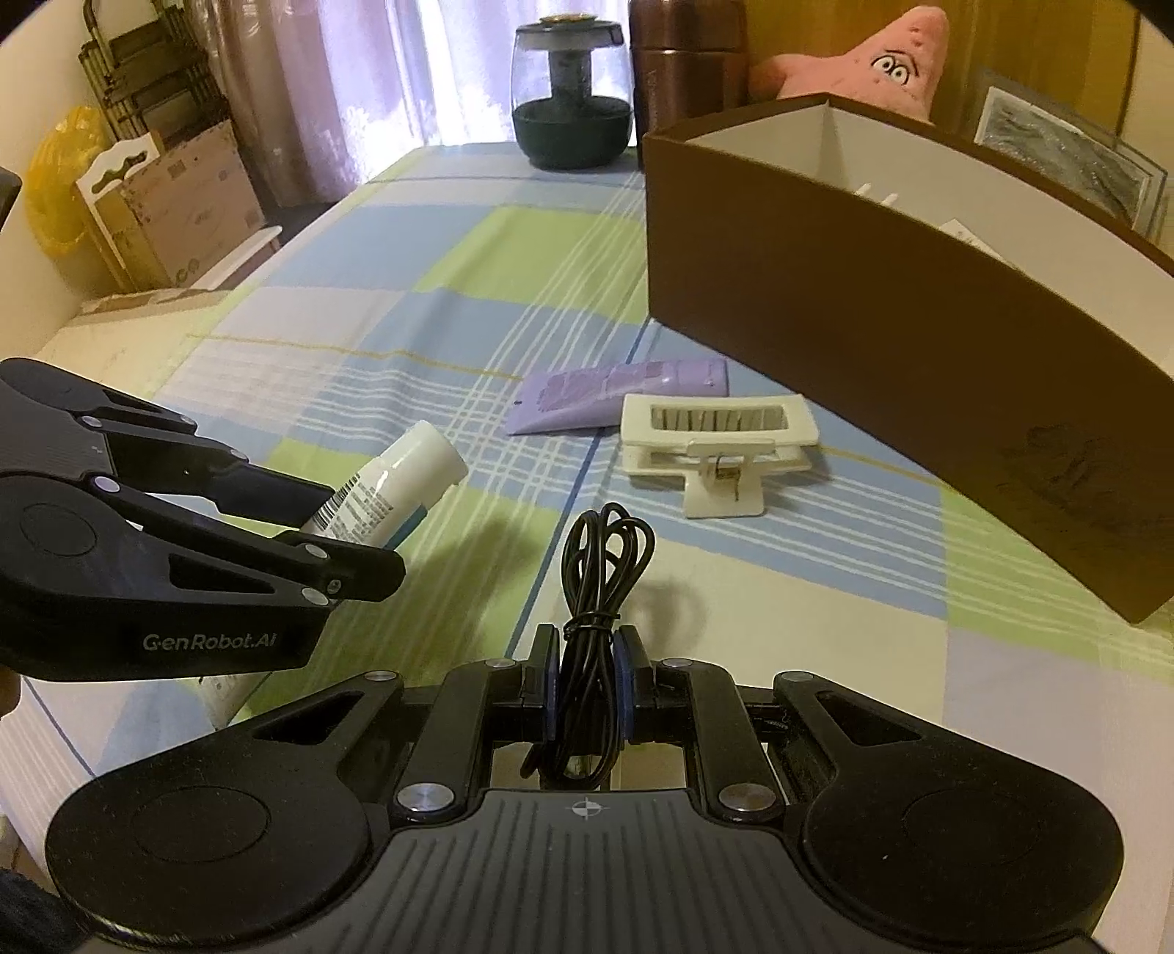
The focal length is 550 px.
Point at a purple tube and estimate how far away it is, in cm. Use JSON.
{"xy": [622, 386], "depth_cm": 25.3}
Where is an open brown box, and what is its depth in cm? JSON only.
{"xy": [916, 352], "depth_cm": 20.0}
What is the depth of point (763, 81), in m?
0.383
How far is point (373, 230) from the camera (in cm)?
43.6
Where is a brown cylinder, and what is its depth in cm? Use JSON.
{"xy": [686, 66], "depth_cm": 35.5}
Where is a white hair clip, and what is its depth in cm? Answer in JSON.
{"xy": [720, 439], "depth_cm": 21.9}
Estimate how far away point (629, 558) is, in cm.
15.9
